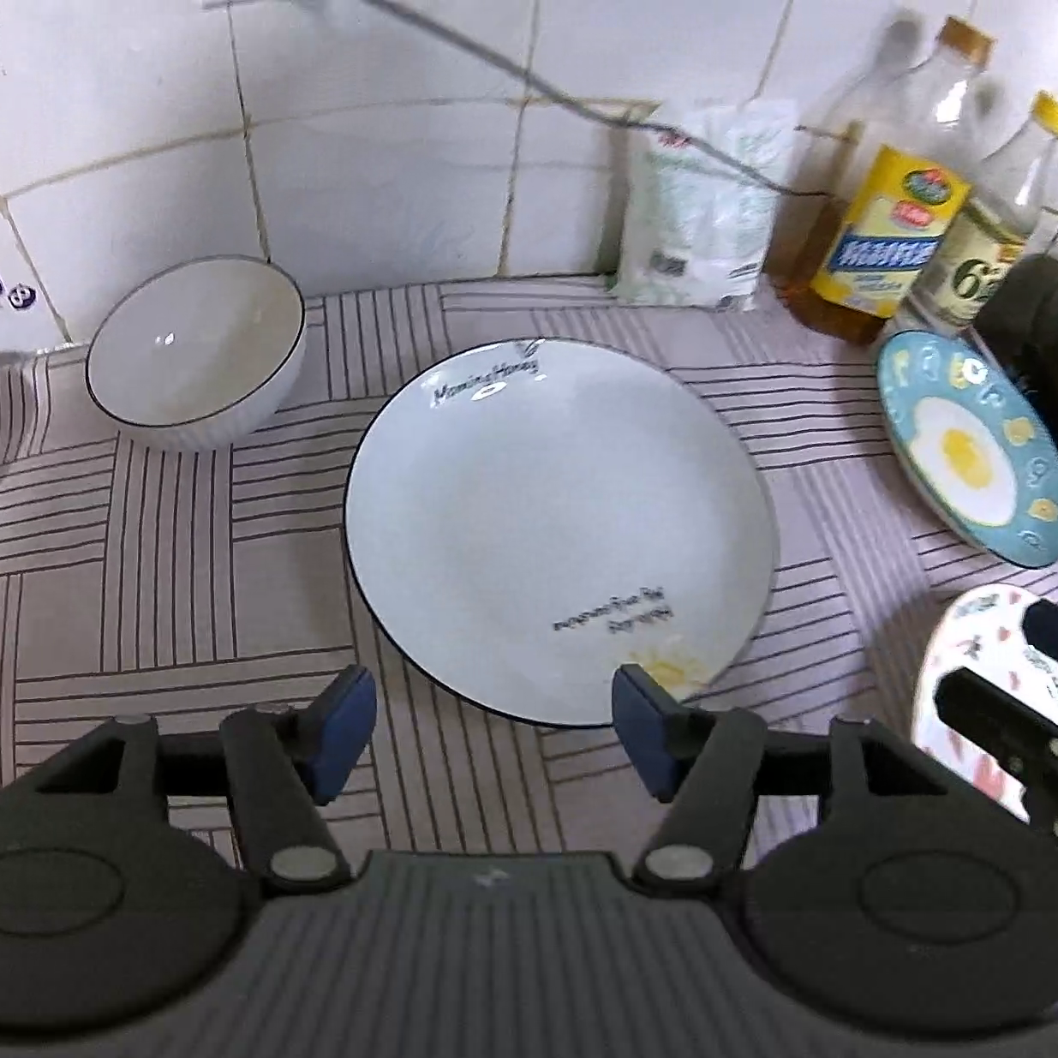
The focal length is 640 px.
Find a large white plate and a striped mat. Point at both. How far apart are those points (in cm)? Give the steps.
Large white plate: at (558, 532), depth ~ 29.2 cm
Striped mat: at (138, 599), depth ~ 27.8 cm
Gap in the image plane ~ 20.4 cm
Depth gap = 29.2 - 27.8 = 1.4 cm
Straight-line distance = sqrt(gap in the image plane**2 + depth gap**2) = sqrt(20.4**2 + 1.4**2) = 20.4 cm
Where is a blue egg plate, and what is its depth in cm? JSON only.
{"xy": [968, 445], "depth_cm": 36.4}
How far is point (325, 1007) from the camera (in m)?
0.041
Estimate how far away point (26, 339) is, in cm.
33.2
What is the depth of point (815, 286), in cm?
38.1
